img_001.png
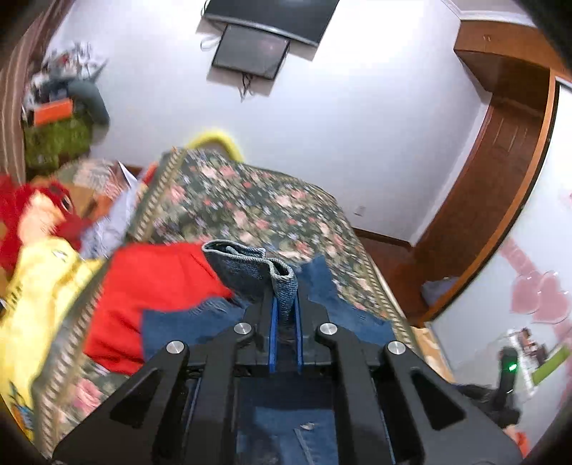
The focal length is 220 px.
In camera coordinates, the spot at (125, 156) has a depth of 1203 millimetres.
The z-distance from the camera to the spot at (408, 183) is 1743 millimetres.
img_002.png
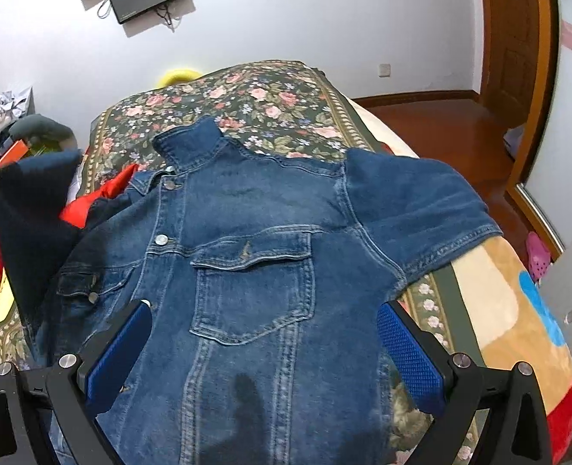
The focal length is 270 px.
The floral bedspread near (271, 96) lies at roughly 579 millimetres from the camera.
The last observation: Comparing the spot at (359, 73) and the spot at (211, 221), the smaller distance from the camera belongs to the spot at (211, 221).
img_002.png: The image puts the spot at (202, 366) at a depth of 173 millimetres.
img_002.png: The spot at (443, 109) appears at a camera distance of 1485 millimetres.
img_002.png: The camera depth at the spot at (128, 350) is 77 millimetres.
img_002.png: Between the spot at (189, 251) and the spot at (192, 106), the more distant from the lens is the spot at (192, 106).
